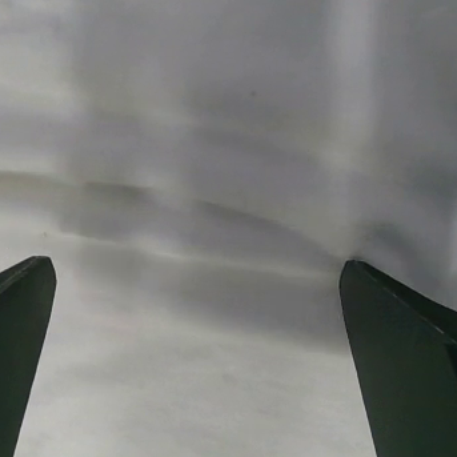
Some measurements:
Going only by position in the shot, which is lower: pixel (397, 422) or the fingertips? Pixel (397, 422)
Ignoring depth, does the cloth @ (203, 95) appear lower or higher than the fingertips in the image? Higher
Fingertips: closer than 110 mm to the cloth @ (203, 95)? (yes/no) Yes
